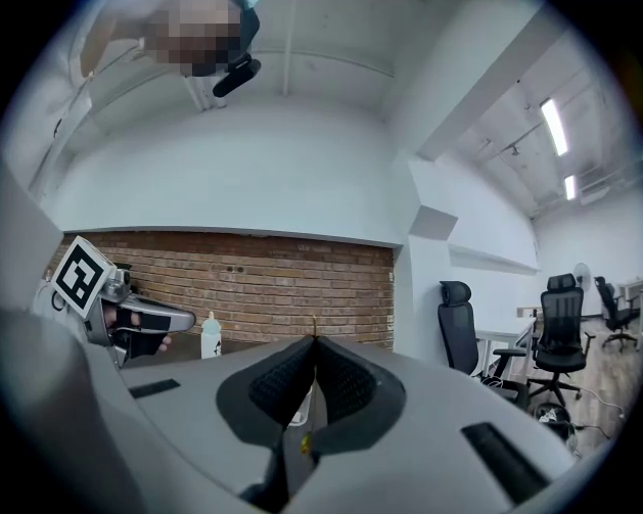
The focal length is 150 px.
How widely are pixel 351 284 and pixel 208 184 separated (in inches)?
45.70

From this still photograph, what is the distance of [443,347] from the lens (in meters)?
0.80

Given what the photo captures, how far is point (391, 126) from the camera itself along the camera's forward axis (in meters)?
1.21

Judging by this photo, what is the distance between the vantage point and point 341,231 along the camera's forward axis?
92.6cm

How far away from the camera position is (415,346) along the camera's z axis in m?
0.79

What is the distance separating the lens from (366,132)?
3.950ft

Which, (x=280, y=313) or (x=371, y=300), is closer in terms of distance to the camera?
(x=280, y=313)

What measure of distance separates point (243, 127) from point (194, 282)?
1255 millimetres

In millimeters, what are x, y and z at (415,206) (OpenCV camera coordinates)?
(597, -321, 874)

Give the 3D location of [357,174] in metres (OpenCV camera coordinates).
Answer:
(0.264, -0.612, 1.051)

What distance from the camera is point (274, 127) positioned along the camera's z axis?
3.361 ft

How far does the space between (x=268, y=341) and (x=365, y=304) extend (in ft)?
2.17

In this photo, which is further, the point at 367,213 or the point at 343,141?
the point at 343,141

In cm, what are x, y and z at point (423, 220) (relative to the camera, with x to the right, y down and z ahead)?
(67.0, -24.4, 89.6)

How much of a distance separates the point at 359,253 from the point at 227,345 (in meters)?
0.99

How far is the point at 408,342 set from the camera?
0.84 m

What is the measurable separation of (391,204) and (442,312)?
788 millimetres

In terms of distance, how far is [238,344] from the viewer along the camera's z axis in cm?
73.5

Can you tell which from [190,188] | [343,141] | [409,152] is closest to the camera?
[190,188]

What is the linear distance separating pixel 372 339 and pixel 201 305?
3.713 feet

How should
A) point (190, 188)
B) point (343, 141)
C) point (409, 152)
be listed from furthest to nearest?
point (343, 141)
point (409, 152)
point (190, 188)

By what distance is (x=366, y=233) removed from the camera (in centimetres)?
95.7

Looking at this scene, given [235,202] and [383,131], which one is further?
[383,131]
